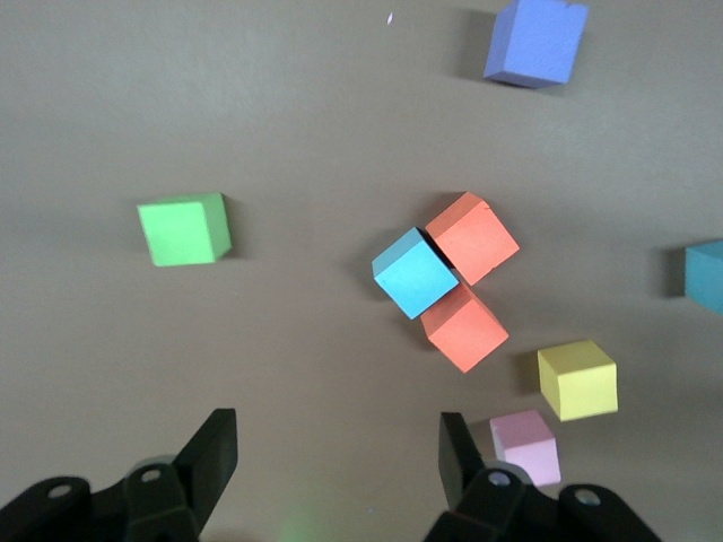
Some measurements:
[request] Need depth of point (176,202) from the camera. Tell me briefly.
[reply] Around 42 cm.
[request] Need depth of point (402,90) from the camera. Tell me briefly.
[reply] Around 44 cm.
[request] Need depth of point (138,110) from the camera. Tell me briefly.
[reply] Around 44 cm.
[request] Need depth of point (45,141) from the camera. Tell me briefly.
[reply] Around 45 cm.
